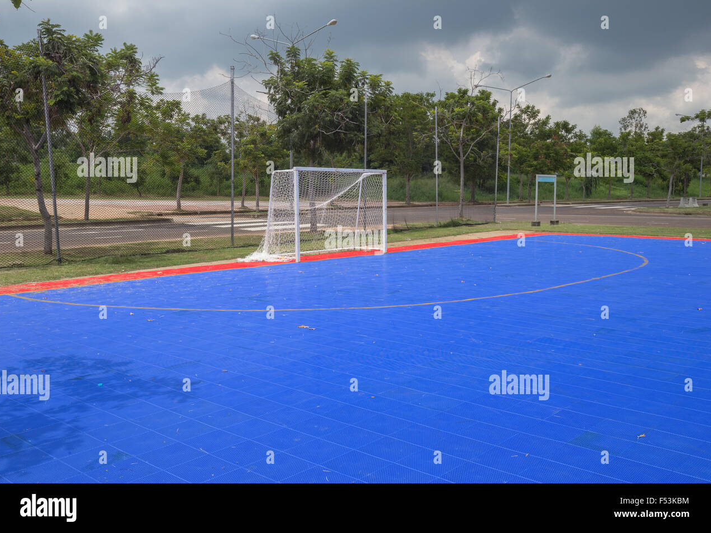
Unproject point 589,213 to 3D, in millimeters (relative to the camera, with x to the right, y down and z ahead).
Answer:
(14397, -3247, 37176)

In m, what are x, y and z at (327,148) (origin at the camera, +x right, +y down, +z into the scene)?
(-0.97, -4.04, 20.58)

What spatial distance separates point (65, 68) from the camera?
13796 millimetres

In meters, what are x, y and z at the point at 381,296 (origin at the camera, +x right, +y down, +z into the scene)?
(0.46, 0.53, 10.54)

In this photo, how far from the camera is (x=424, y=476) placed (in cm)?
395

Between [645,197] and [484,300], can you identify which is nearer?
[484,300]

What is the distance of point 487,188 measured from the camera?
201 ft

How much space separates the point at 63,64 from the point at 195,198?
858 inches

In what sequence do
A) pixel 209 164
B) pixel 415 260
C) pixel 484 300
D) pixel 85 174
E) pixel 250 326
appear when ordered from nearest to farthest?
1. pixel 250 326
2. pixel 484 300
3. pixel 415 260
4. pixel 85 174
5. pixel 209 164

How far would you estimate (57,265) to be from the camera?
1393 cm

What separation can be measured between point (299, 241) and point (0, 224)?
15.3 meters

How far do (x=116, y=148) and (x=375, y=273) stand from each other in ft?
36.5

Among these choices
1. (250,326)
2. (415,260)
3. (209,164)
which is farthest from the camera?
(209,164)

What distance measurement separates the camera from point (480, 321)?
862 cm

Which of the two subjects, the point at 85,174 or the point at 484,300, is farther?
the point at 85,174

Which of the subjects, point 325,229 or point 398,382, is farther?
point 325,229

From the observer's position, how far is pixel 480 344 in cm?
737

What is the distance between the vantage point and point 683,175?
191ft

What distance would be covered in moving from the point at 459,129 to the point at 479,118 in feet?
3.54

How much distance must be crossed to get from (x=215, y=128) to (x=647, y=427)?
1842cm

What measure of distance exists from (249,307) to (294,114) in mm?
11298
